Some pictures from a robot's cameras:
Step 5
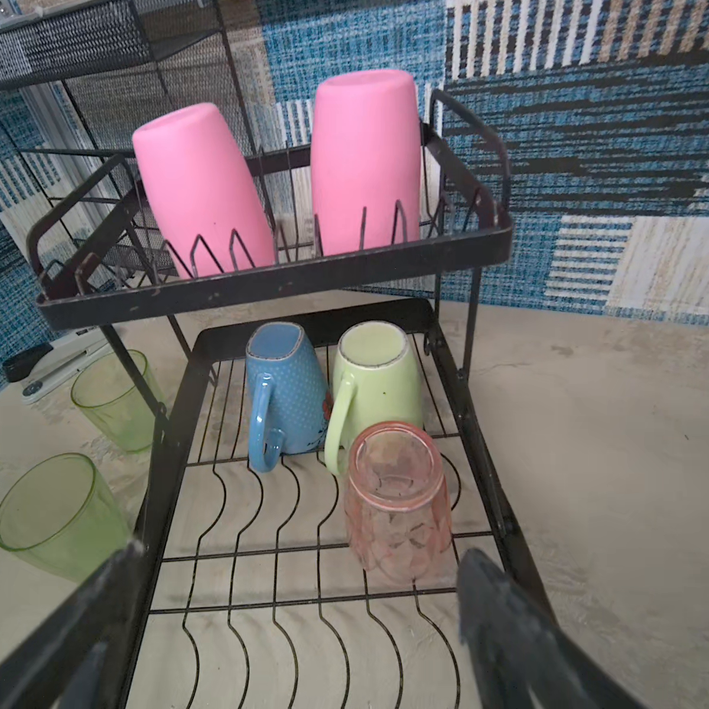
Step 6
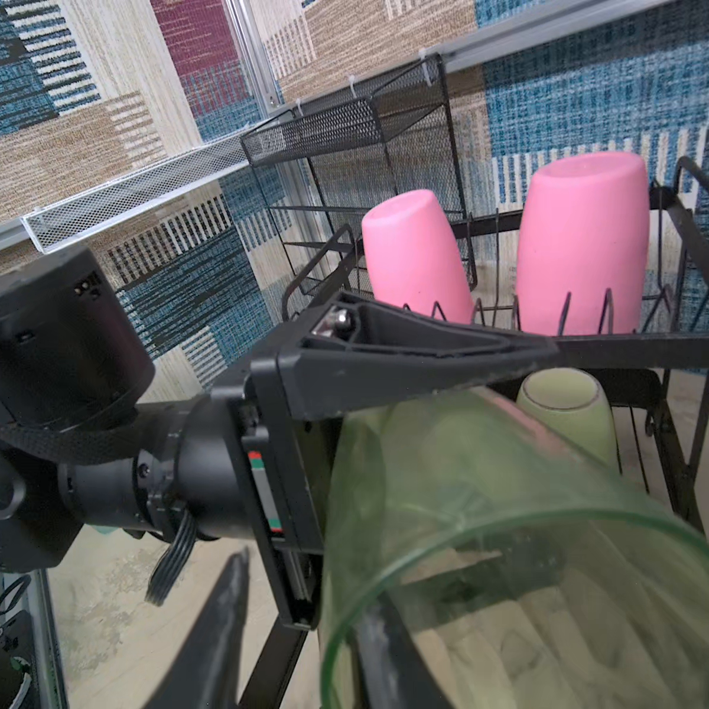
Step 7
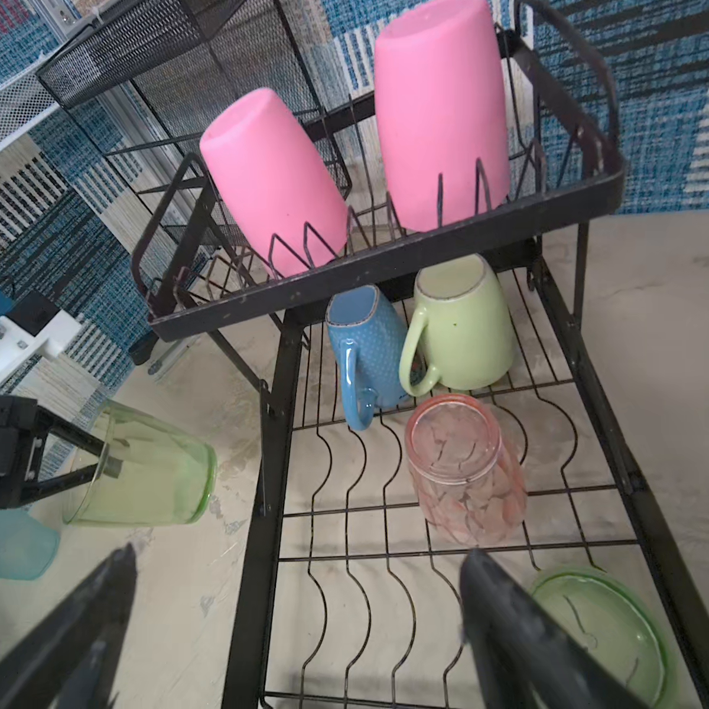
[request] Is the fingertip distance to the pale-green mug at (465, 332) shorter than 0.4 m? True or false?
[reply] True.
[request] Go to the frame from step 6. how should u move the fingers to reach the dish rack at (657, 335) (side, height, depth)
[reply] Right 0.179 m, then up 0.005 m, then forward 0.121 m.
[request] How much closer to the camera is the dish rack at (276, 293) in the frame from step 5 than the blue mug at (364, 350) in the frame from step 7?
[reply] 0.147 m.
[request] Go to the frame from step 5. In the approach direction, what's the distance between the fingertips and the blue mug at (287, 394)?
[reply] 0.247 m.
